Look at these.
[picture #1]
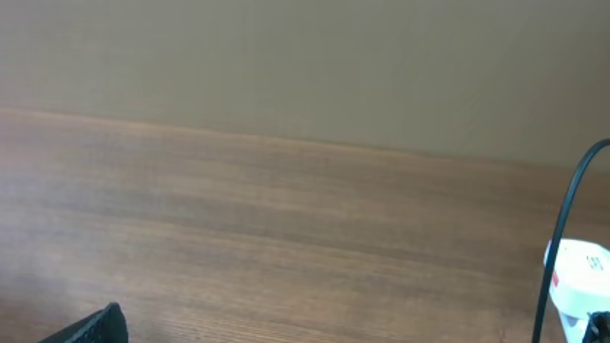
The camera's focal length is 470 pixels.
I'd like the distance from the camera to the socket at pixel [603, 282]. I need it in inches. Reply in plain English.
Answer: It's 12.0 inches away.
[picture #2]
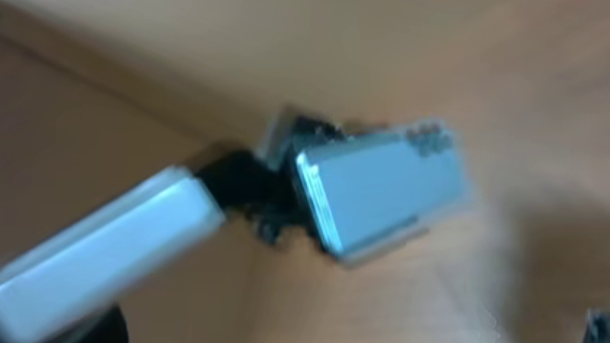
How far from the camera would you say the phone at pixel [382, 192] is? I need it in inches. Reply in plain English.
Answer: Roughly 13.3 inches.
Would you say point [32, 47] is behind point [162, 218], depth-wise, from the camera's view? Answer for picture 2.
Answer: Yes
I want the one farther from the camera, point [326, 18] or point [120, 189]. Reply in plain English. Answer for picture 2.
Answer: That's point [120, 189].
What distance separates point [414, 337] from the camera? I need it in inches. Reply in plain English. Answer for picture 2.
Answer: 22.4 inches or so.
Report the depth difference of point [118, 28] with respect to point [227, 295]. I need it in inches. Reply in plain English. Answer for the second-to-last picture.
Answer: 10.9 inches farther.
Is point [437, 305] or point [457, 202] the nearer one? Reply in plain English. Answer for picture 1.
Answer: Point [437, 305] is closest.
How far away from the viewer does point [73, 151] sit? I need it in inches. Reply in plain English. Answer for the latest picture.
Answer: 40.8 inches or so.
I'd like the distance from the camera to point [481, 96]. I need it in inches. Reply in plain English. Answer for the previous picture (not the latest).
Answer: About 23.0 inches.
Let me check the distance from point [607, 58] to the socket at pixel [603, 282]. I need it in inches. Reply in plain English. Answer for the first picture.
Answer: 13.7 inches
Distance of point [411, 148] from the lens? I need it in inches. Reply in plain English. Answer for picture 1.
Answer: Point [411, 148] sits about 25.1 inches away.
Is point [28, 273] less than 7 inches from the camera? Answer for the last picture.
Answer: No
